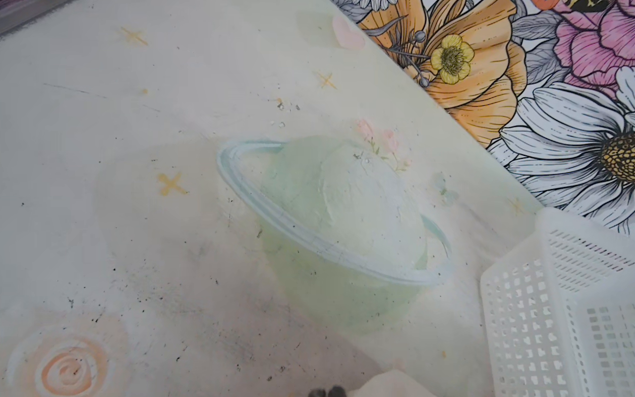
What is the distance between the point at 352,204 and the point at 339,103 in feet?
0.396

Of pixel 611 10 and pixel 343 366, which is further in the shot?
pixel 611 10

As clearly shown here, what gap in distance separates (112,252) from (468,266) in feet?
1.191

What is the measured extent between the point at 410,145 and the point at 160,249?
0.314 m

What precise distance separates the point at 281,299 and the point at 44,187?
0.182 metres

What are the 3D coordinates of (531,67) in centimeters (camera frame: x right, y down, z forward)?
(28.2, -16.0, 44.6)

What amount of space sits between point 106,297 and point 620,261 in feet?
1.749

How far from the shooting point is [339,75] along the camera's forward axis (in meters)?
0.423

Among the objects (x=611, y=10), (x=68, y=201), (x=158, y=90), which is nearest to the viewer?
(x=68, y=201)

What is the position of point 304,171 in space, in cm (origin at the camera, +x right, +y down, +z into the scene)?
(-1.3, -2.5, 34.3)

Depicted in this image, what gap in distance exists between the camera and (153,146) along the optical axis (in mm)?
283

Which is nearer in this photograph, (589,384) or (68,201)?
(68,201)

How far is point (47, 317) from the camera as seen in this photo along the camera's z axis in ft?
0.690

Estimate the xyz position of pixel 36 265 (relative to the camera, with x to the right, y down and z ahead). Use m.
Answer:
(-0.176, 0.040, 0.218)

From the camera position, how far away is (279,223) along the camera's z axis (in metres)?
0.308

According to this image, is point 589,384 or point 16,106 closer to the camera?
point 16,106

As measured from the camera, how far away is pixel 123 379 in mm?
214

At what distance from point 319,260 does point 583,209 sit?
1.612 feet

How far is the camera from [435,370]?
322 mm

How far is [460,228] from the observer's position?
0.419m

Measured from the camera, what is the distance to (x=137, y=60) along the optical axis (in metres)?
0.307

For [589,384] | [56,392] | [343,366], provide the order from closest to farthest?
[56,392] < [343,366] < [589,384]

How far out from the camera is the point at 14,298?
8.16 inches
